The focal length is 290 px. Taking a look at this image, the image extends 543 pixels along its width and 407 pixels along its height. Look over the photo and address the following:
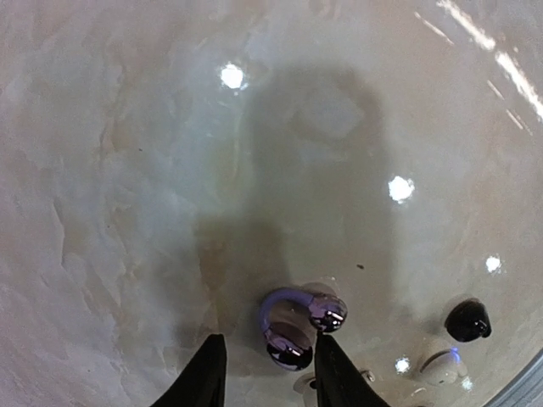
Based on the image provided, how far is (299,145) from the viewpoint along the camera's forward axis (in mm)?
78

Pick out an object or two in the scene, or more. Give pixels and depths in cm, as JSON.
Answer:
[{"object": "greyish-lavender clip-shaped earbud", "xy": [295, 329], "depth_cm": 9.3}, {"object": "black earbud", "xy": [467, 320], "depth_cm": 9.1}, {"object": "white earbud", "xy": [440, 366], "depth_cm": 10.0}]

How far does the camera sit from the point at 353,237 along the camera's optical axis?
0.087 m

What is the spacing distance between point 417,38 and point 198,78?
6.5 cm

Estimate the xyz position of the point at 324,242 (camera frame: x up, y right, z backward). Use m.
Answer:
(-0.013, 0.017, -0.087)

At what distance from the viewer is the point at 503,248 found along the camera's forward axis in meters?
0.088

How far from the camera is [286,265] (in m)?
0.090

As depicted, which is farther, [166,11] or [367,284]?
[367,284]

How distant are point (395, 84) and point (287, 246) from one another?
58 mm

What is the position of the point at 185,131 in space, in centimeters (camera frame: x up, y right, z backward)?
(1.9, -2.4, -7.8)

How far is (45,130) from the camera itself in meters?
0.077

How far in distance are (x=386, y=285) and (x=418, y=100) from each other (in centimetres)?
6.2

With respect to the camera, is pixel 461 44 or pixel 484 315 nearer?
pixel 461 44

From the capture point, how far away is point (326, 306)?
0.087 metres

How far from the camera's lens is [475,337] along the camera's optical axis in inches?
3.45

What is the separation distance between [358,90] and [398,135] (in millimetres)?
18

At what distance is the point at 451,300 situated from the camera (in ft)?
0.310
